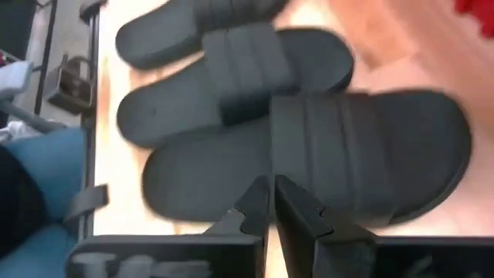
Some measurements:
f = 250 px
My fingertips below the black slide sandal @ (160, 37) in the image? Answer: Yes.
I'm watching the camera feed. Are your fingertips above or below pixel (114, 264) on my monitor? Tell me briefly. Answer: The fingertips appear above pixel (114, 264) in the photo.
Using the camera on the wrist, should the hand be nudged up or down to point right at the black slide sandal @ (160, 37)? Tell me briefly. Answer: Up.
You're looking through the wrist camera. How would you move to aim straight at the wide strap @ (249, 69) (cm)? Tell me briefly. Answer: 0.8cm left and 3.8cm up should do it.
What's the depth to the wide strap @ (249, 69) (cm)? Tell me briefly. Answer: The wide strap @ (249, 69) sits about 20.5cm away.
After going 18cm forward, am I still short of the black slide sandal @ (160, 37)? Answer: yes
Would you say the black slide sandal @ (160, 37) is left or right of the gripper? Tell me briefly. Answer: Left, judging by the image.
